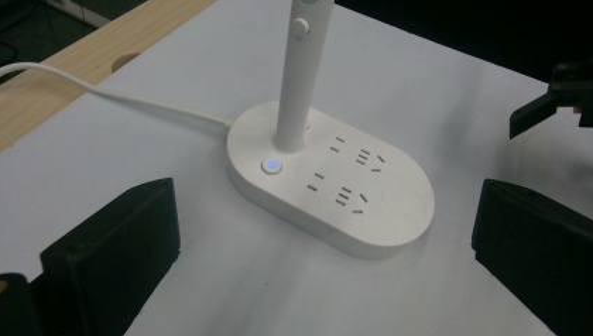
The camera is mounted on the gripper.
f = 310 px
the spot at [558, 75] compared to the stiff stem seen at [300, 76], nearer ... the stiff stem seen at [300, 76]
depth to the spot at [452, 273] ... 246 millimeters
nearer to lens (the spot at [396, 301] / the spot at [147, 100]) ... the spot at [396, 301]
